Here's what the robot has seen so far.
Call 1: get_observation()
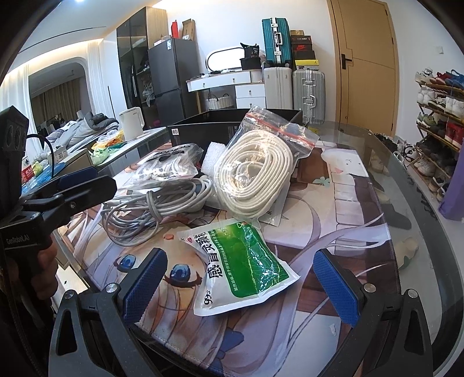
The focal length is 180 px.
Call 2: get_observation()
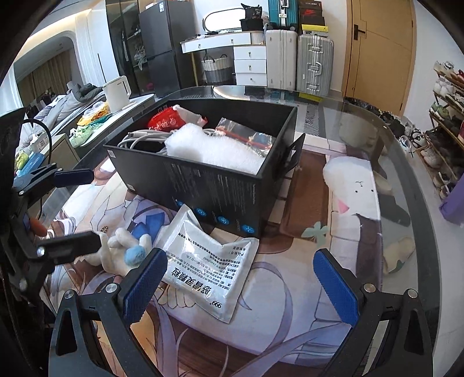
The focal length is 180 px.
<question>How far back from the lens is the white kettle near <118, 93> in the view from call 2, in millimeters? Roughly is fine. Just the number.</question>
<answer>745</answer>
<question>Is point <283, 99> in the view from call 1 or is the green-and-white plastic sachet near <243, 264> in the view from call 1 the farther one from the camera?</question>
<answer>point <283, 99> in the view from call 1</answer>
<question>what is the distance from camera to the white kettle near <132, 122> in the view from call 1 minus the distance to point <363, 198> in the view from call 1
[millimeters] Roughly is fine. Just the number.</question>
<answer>778</answer>
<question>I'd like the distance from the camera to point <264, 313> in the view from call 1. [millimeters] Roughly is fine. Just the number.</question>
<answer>96</answer>
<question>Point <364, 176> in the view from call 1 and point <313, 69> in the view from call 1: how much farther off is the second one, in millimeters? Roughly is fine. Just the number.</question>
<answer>1172</answer>
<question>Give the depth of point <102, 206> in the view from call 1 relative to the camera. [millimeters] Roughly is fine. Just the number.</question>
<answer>210</answer>
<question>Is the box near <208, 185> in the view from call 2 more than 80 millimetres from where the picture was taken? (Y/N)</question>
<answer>Y</answer>
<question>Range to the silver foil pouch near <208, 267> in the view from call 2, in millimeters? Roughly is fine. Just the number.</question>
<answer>128</answer>
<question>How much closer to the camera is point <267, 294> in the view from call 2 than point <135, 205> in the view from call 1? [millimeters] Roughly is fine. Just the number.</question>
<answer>29</answer>
